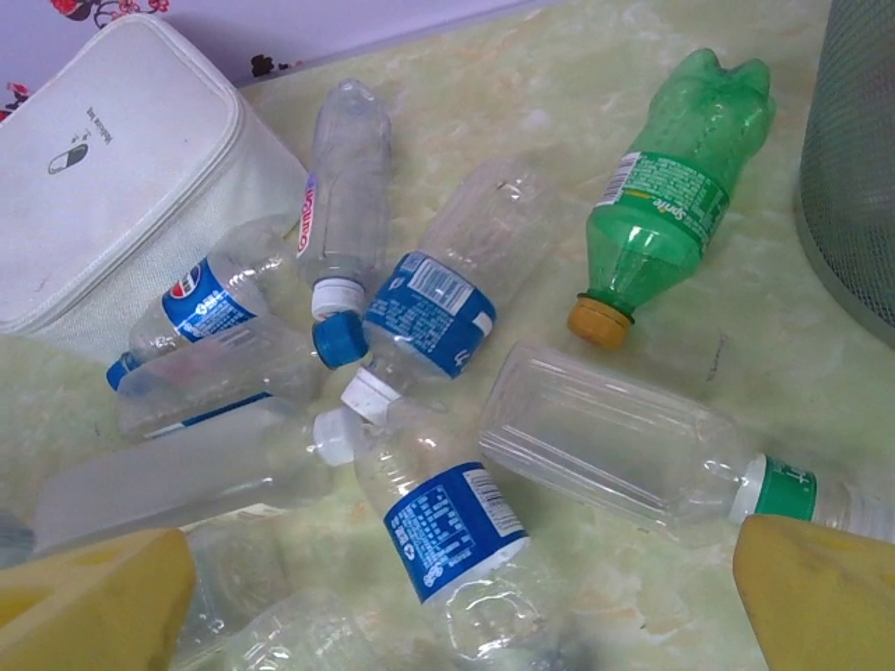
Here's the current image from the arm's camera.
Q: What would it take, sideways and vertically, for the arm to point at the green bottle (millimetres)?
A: right by 97, up by 16
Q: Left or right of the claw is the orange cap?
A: right
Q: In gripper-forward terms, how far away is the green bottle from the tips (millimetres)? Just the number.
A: 192
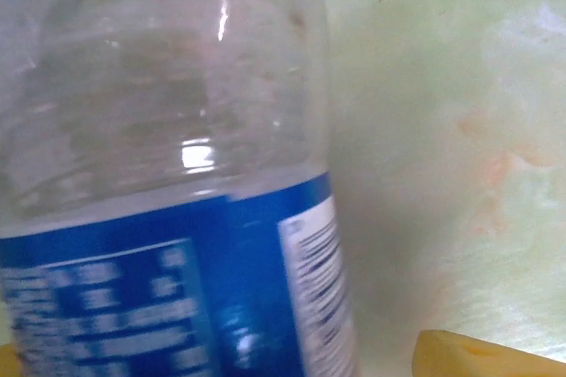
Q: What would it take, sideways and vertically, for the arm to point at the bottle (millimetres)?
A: left by 18, up by 50
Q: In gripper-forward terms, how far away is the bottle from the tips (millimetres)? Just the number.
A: 26
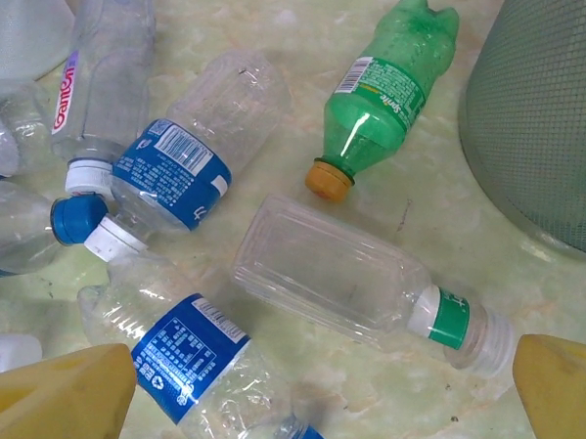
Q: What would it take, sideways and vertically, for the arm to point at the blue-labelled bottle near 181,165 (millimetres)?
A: left by 80, up by 3
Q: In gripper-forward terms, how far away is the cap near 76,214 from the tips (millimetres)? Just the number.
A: 139
